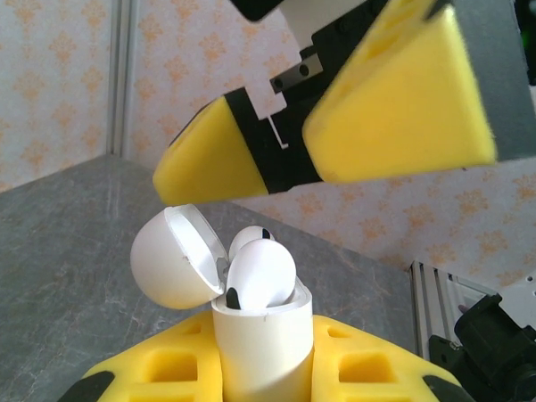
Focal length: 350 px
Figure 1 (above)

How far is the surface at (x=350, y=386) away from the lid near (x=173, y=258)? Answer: approximately 0.038 meters
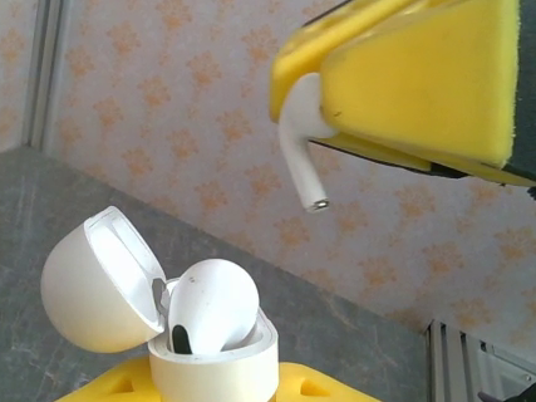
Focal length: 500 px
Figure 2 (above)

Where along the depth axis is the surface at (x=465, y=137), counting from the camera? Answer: approximately 0.103 meters
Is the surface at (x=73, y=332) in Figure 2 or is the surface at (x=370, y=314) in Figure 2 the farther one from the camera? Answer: the surface at (x=370, y=314) in Figure 2
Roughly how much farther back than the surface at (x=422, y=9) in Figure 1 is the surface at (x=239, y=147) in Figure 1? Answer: approximately 0.099 meters
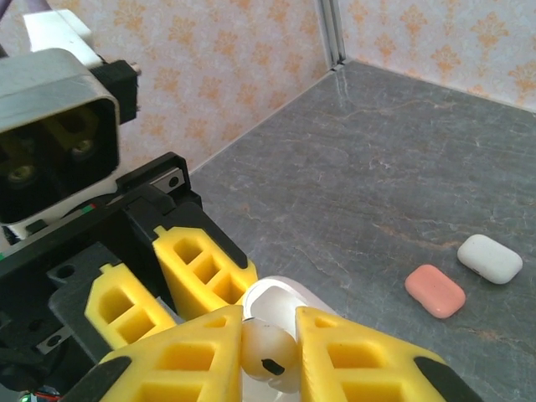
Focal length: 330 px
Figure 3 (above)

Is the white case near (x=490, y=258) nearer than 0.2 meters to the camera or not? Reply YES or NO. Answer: NO
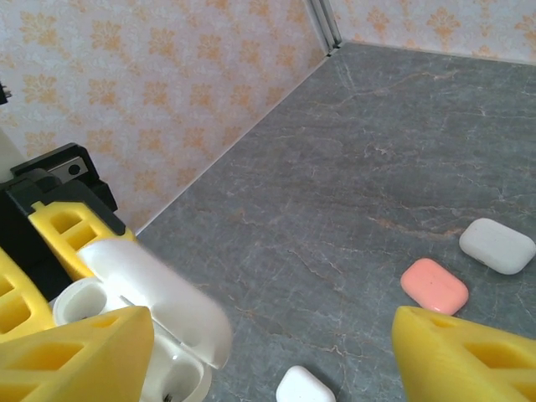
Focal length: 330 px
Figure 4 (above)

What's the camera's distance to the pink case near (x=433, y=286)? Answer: approximately 0.323 meters
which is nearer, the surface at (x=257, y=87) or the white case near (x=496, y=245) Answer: the white case near (x=496, y=245)
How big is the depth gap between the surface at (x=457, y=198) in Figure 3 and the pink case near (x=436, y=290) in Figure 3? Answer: approximately 0.089 meters
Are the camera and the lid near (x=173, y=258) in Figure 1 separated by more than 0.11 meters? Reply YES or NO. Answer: NO
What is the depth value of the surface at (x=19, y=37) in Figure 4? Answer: approximately 0.505 meters
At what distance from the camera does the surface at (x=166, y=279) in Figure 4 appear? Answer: approximately 0.105 meters
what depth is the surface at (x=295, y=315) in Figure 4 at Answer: approximately 0.396 meters
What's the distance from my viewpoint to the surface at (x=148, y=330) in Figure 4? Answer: approximately 0.090 meters
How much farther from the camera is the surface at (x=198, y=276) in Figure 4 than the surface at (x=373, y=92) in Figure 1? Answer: 0.439 meters
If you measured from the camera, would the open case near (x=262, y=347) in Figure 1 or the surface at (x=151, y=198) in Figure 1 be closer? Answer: the open case near (x=262, y=347) in Figure 1
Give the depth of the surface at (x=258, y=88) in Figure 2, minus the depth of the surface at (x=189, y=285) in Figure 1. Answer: 0.656 meters
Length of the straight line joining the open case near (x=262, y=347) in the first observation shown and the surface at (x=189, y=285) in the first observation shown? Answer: approximately 0.018 meters
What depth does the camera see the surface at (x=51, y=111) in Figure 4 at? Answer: approximately 0.566 meters
